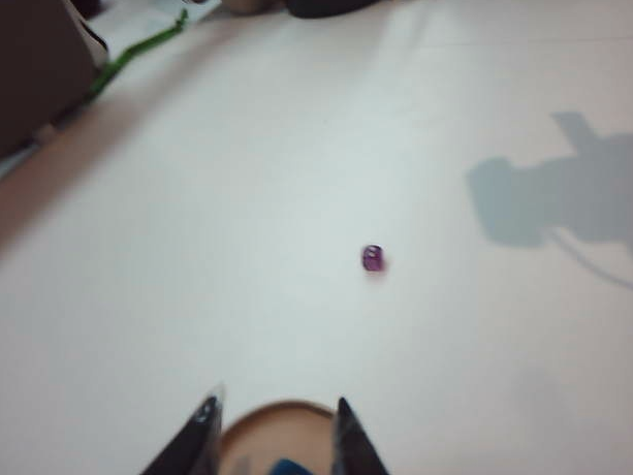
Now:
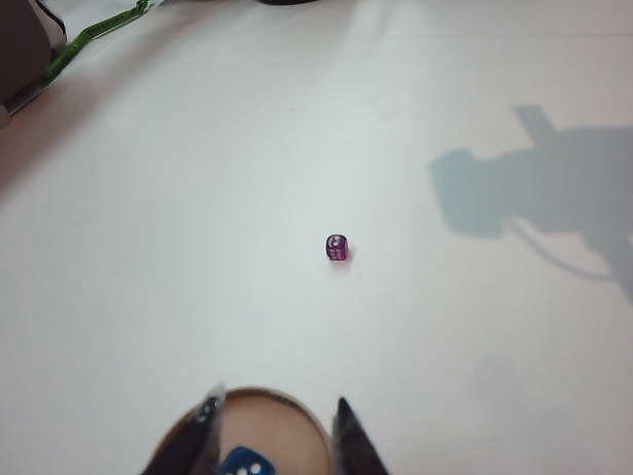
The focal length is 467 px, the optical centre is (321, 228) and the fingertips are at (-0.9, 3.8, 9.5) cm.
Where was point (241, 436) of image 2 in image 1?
[282, 448]
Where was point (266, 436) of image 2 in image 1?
[309, 448]
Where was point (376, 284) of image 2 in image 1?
[412, 294]
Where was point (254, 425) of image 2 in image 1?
[296, 438]
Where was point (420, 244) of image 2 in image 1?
[457, 254]
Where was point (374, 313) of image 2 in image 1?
[410, 324]
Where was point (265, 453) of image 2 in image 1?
[312, 469]
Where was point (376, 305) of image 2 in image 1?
[412, 315]
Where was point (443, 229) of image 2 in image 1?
[481, 240]
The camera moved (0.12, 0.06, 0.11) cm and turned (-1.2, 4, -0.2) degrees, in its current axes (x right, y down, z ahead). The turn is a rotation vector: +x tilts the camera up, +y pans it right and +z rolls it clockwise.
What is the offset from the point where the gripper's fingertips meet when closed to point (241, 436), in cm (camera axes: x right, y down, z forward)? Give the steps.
In image 1: (282, 448)
Lens distortion: small
Corrected for the turn = (282, 448) rotated by (1.2, -4, 0.2) degrees = (249, 438)
Disparity in x = 249 - 241 = 8 px, too small to triangulate
Estimated depth: about 12.8 cm
Right of the camera = (x - centre x) * depth / focal length = (241 - 321) * 12.8 / 467 = -2.2 cm
Down from the camera = (y - centre y) * depth / focal length = (436 - 228) * 12.8 / 467 = 5.7 cm
From the fingertips = (right, down, depth) - fingertips = (-2.2, 5.7, 12.8) - (-0.9, 3.8, 9.5) = (-1.3, 1.9, 3.3) cm
Between the fingers? no
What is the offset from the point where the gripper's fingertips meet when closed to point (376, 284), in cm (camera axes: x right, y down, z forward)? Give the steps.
In image 1: (412, 294)
Lens distortion: small
Corrected for the turn = (412, 294) rotated by (1.2, -4, 0.2) degrees = (378, 284)
Disparity in x = 378 - 376 = 2 px, too small to triangulate
Estimated depth: about 27.2 cm
Right of the camera = (x - centre x) * depth / focal length = (376 - 321) * 27.2 / 467 = 3.2 cm
Down from the camera = (y - centre y) * depth / focal length = (284 - 228) * 27.2 / 467 = 3.3 cm
From the fingertips = (right, down, depth) - fingertips = (3.2, 3.3, 27.2) - (-0.9, 3.8, 9.5) = (4.1, -0.5, 17.7) cm
Between the fingers? no
